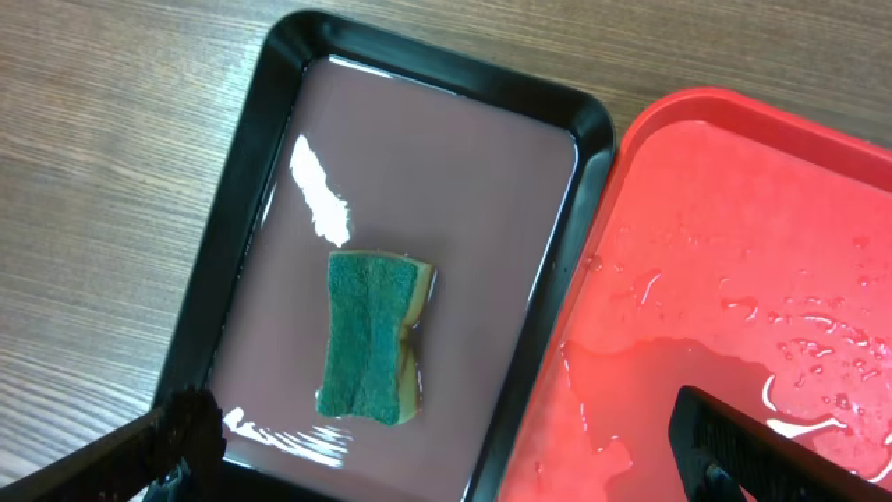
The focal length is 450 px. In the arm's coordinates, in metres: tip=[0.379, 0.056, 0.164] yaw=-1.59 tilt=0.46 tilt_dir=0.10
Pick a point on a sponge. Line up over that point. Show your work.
Sponge: pixel (370, 335)
Spot straight below the gripper: (461, 309)
Gap right in the image ≈ -0.049 m
Gap up in the image ≈ -0.011 m
Image right, in the arm's axes = (cos(yaw), sin(yaw)) = (cos(-1.59), sin(-1.59)) = (-0.019, -1.000)
Image up, in the arm's axes = (-sin(yaw), cos(yaw)) = (1.000, -0.019)
Move = gap right · image right + gap up · image up = -0.049 · (-0.019, -1.000) + (-0.011) · (1.000, -0.019) = (-0.010, 0.049) m
Target = tip + move = (0.379, 0.056) + (-0.010, 0.049) = (0.369, 0.105) m
Distance to move = √((-0.010)² + 0.049²) = 0.050 m
Already lined up (within 0.02 m)? 0.050 ≥ 0.02, so no
